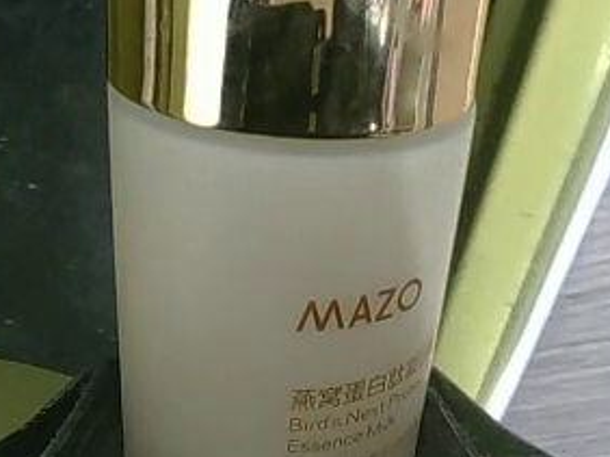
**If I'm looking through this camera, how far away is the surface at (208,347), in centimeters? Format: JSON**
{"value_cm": 9.8}

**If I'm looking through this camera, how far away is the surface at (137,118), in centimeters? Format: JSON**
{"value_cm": 9.2}

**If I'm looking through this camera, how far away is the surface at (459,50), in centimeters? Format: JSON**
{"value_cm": 9.0}

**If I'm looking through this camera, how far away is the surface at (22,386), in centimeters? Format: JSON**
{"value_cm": 23.7}

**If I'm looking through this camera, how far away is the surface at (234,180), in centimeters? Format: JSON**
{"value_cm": 8.8}

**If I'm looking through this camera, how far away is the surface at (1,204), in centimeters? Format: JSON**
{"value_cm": 22.2}

